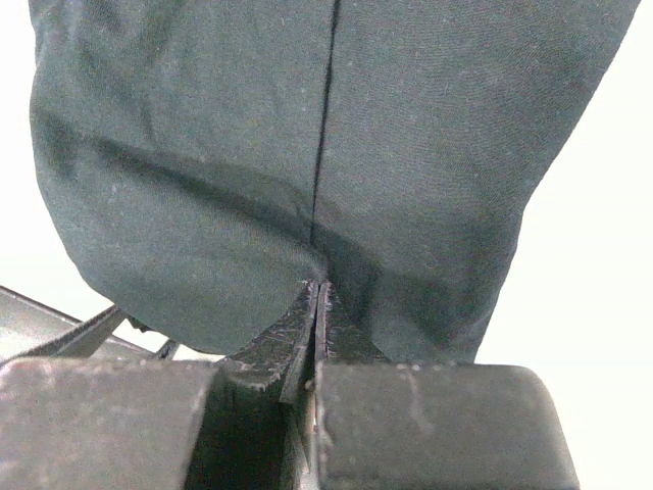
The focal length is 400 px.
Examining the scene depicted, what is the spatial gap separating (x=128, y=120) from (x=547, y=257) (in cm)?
16.6

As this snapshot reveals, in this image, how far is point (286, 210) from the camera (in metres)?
0.16

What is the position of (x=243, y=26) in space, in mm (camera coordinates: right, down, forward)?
(-31, -73, 134)

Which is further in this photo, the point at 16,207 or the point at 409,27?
the point at 16,207

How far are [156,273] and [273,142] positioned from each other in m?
0.07

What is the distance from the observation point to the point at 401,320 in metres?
0.16

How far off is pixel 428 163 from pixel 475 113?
21 millimetres

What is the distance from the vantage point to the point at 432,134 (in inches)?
5.06

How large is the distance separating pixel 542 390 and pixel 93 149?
171mm

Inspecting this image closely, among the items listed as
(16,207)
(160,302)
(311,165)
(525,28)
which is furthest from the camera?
(16,207)

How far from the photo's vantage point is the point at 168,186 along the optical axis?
0.15 meters

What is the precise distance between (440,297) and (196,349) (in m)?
0.11

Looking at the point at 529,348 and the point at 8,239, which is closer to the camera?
the point at 529,348

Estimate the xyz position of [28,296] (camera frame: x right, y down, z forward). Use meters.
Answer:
(-0.204, 0.036, 0.264)

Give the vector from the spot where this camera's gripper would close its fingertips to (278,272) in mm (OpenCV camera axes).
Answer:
(-17, -7, 6)

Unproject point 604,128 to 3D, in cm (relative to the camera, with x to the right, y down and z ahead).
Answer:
(8.3, -3.6, 12.3)

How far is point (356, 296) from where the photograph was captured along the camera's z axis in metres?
0.16

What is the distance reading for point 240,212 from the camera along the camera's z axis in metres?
0.15

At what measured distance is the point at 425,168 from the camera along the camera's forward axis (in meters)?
0.13

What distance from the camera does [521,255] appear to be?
147mm

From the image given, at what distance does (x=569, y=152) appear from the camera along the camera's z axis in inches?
5.06

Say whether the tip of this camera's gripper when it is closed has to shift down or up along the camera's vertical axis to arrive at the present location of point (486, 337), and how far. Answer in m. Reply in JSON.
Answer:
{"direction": "down", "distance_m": 0.021}

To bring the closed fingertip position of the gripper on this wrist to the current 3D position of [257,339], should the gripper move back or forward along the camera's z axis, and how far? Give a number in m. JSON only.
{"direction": "back", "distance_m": 0.056}

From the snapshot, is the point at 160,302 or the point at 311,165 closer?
the point at 311,165

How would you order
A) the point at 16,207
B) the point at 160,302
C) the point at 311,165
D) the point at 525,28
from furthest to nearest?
the point at 16,207 → the point at 160,302 → the point at 311,165 → the point at 525,28

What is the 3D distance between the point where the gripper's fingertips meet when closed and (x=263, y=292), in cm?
2.5

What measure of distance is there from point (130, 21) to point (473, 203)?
5.37 inches
